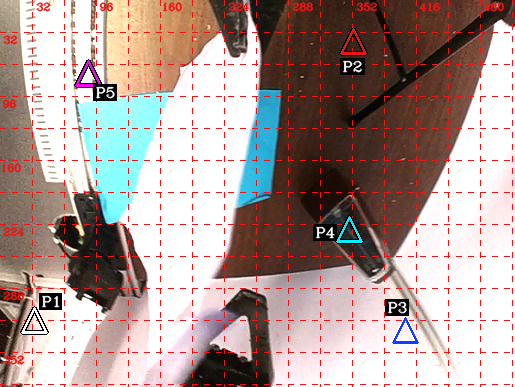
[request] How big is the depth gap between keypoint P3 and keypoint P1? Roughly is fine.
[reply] 136 millimeters
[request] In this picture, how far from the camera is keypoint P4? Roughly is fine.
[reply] 415 millimeters
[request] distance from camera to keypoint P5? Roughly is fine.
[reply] 301 millimeters
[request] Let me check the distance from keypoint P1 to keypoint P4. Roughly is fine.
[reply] 721 millimeters
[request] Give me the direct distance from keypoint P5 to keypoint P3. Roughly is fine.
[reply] 893 millimeters
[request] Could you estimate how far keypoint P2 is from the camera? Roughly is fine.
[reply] 346 millimeters
